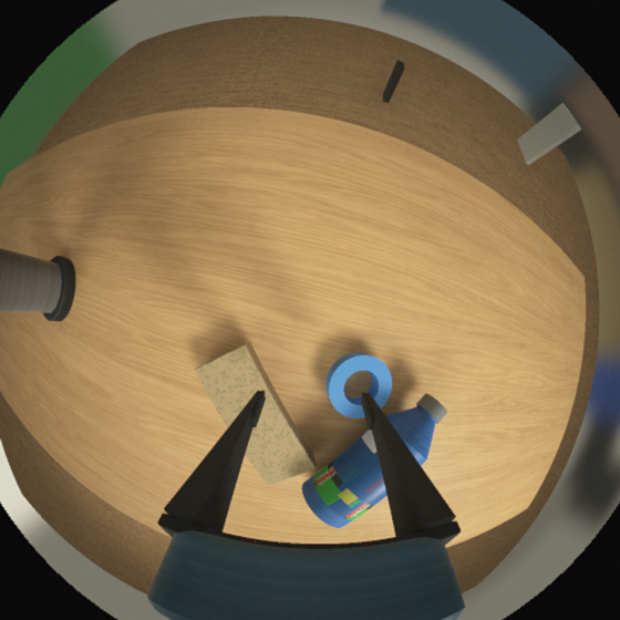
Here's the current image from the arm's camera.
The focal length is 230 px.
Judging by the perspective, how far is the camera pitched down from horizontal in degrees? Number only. 84
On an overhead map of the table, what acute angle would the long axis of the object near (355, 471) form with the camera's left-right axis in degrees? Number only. 44
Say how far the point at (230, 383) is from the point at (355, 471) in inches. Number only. 4.9
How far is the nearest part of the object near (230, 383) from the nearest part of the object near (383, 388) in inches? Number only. 1.6
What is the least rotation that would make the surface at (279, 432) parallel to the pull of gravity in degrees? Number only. 90
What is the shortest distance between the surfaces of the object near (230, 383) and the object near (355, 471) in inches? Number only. 0.2
